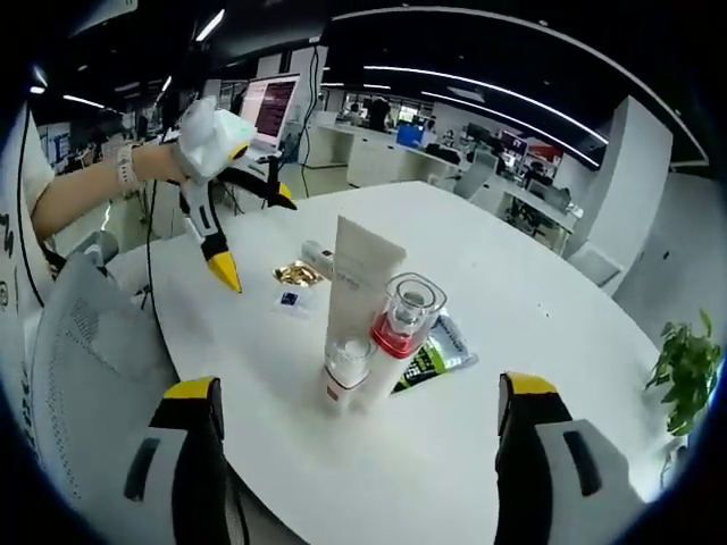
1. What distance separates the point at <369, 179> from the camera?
~2.78 m
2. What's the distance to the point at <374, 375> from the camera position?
~0.19 m
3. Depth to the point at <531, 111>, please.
~3.34 m
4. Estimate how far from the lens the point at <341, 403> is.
~0.22 m
